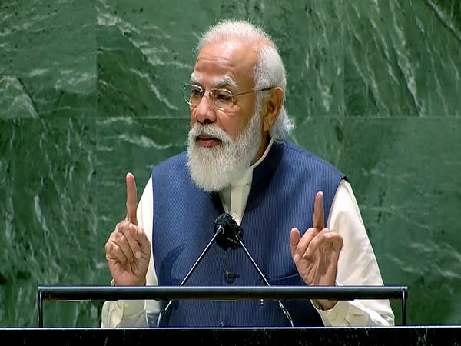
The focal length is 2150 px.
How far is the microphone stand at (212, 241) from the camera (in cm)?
642.4
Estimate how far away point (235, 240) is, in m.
6.54
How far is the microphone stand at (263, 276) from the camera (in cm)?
679.7
